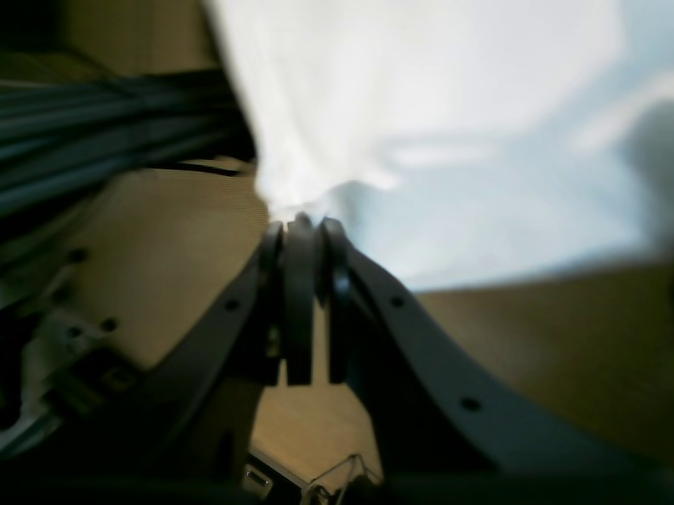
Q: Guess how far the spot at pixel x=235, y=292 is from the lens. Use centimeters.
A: 8.4 centimeters.
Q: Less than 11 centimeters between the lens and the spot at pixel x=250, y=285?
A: Yes.
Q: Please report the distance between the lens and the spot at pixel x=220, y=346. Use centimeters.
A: 6.8 centimeters.
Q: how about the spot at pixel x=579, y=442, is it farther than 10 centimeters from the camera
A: No.
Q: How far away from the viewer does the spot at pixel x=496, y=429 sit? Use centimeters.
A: 5.4 centimeters.
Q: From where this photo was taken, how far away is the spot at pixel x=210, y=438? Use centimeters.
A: 6.1 centimeters.
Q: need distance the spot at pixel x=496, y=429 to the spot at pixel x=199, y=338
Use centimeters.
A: 5.1 centimeters.
